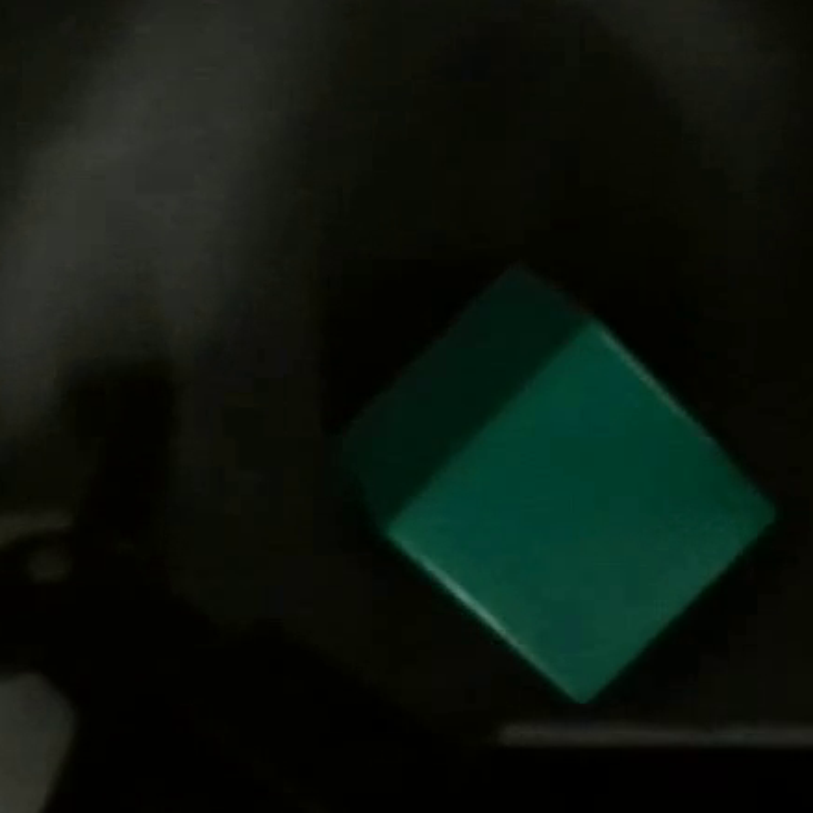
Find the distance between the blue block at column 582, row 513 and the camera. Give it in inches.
~5.5 in.

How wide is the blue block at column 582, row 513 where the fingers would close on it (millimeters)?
~38 mm.

